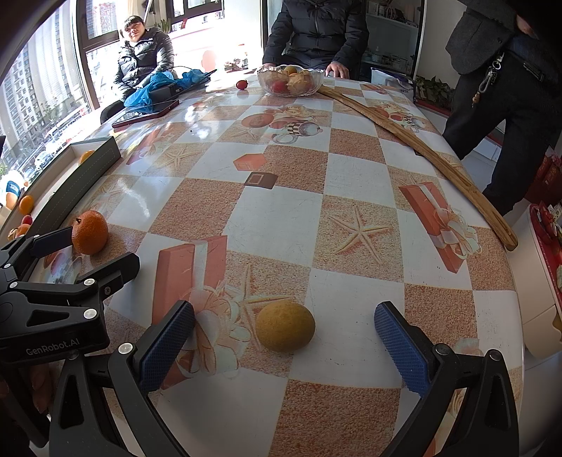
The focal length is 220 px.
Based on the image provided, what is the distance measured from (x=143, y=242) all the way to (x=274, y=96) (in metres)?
0.335

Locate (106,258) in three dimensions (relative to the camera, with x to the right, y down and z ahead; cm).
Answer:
(-14.2, 1.4, 13.1)

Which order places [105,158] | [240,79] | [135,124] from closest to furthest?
[105,158] < [135,124] < [240,79]

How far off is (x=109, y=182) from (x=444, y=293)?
0.341m

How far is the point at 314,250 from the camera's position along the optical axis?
13.7cm

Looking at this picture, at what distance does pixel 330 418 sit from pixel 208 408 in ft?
0.199

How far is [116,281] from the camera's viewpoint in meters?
0.098

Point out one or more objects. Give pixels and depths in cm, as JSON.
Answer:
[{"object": "small yellow fruit", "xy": [284, 325], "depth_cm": 9.0}]

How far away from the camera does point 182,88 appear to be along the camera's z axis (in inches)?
14.89

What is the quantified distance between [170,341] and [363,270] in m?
0.114

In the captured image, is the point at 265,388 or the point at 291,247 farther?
the point at 291,247

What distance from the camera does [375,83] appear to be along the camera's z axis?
116.2cm

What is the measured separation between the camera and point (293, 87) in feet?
0.969

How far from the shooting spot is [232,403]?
8.3 cm

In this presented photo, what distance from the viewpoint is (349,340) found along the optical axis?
10.3 centimetres

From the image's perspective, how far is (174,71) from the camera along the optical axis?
1.021m

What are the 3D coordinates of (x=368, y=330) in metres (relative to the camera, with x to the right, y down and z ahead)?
(0.047, 0.049, 0.106)

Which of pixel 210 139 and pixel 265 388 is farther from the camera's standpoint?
pixel 210 139
